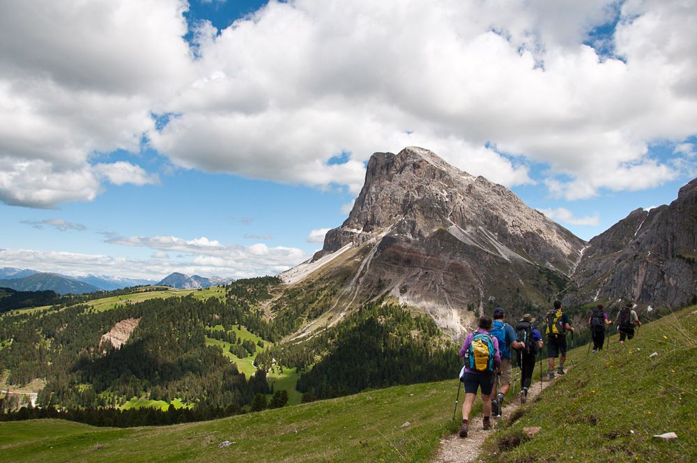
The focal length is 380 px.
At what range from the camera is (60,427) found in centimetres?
6938

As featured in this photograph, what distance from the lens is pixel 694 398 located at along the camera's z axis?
11031 millimetres

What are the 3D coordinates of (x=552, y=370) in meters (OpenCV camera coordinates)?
(13.55, 9.24, 25.00)

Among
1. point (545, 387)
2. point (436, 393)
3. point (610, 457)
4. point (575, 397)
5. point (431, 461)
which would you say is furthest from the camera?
point (436, 393)

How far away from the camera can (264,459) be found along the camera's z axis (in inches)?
997

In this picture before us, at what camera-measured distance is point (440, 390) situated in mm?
39688

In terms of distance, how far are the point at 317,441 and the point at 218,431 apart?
55.8ft

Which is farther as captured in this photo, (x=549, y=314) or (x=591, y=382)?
(x=549, y=314)

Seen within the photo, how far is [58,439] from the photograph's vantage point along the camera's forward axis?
50.9m

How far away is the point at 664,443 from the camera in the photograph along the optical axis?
358 inches

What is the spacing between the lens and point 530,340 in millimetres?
19797

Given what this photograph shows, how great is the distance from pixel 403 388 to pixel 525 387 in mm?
27844

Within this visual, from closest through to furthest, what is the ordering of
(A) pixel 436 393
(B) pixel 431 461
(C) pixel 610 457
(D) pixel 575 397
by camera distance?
(C) pixel 610 457 < (B) pixel 431 461 < (D) pixel 575 397 < (A) pixel 436 393

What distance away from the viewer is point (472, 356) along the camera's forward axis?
15516mm

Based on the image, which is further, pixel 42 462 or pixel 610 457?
pixel 42 462

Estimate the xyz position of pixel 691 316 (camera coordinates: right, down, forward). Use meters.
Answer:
(24.77, 6.11, 27.14)

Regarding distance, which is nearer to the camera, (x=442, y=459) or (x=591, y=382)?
(x=442, y=459)

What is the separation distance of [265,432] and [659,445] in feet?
109

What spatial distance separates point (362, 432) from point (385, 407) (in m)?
9.84

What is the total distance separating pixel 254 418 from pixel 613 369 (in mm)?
35559

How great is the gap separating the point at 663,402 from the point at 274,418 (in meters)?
35.7

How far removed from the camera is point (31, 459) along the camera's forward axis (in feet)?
141

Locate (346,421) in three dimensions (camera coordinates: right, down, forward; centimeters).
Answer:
(-22, 1679, 3325)
